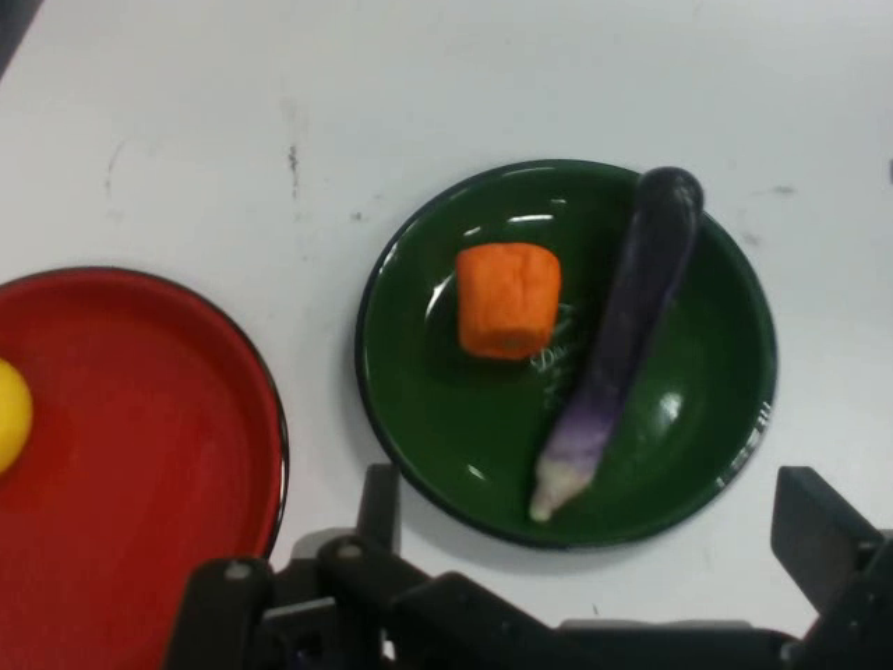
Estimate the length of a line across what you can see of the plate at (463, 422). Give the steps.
Physical span ≈ 21.7 cm
Edges: (356, 354), (775, 354)
Apparent span = 775 - 356 = 419 px
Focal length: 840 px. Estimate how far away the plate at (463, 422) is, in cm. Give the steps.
Depth = focal length · physical span / apparent span = 840 · 21.7 / 419 = 43.5 cm
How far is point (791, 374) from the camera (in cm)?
46.2
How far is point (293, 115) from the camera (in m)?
0.54
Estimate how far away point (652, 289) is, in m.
0.43
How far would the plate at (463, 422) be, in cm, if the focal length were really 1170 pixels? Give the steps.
Depth = focal length · physical span / apparent span = 1170 · 21.7 / 419 = 60.6 cm
